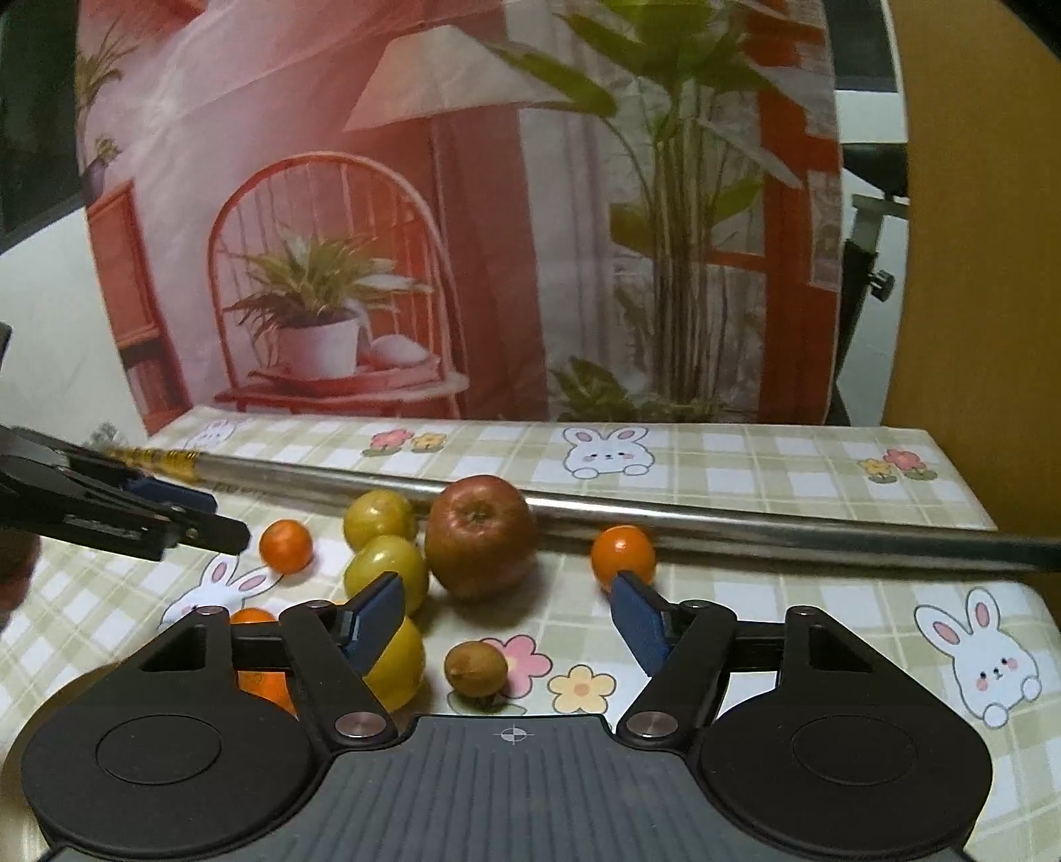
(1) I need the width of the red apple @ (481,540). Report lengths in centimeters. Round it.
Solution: Probably around 6 cm.
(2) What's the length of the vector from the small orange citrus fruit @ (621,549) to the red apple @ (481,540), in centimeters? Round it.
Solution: Roughly 7 cm.
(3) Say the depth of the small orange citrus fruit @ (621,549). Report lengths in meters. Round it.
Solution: Somewhere near 0.26 m.
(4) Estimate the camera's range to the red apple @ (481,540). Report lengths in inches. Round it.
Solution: Close to 10 in.
